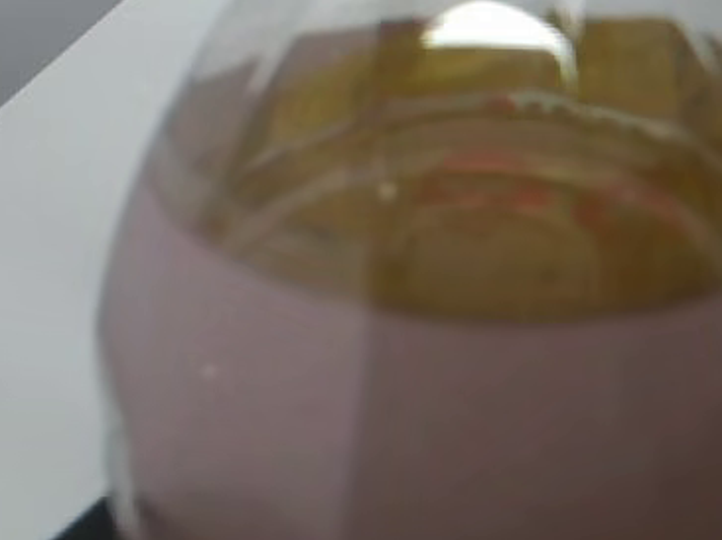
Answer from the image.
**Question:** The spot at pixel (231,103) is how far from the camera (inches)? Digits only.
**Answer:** 16.8

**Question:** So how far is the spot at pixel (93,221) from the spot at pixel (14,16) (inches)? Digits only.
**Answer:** 8.3

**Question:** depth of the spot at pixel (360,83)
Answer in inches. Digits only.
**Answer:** 15.9

